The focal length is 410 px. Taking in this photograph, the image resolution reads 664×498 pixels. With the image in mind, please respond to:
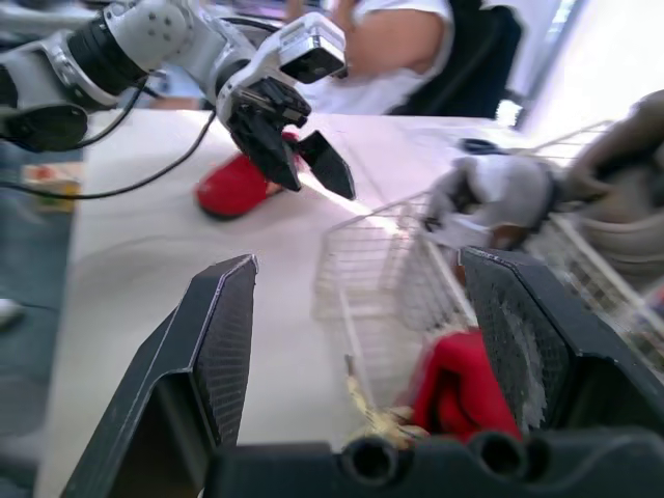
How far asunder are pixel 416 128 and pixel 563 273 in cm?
56.6

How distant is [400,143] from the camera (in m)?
0.711

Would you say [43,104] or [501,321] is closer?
[501,321]

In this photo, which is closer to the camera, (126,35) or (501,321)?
(501,321)

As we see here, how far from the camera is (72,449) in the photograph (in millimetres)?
278

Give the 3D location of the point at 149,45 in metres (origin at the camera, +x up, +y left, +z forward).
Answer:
(0.166, 0.151, 0.332)

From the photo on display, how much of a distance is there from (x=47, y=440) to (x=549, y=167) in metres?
0.391

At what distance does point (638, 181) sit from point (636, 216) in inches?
0.84

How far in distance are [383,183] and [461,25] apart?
572mm

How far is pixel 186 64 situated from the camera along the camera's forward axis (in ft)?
1.170

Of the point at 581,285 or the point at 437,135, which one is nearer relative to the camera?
the point at 581,285

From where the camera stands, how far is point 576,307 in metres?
0.067

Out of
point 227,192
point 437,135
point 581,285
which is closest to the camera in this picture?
point 581,285

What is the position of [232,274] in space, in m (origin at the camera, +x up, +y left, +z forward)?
(-0.006, 0.021, 0.083)

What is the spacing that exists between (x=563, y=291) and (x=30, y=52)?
1.347ft

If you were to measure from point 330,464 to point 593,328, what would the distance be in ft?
0.150

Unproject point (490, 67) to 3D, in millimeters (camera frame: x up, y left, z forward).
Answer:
(409, -361, 925)

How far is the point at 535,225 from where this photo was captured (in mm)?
265

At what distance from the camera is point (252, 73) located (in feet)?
1.030

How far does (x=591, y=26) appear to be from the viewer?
3.032 feet

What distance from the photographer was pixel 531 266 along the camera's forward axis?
0.255 ft

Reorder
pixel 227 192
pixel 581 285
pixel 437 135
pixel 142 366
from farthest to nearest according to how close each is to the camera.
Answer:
pixel 437 135 > pixel 227 192 > pixel 581 285 > pixel 142 366

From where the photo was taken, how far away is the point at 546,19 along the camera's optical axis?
0.985 m
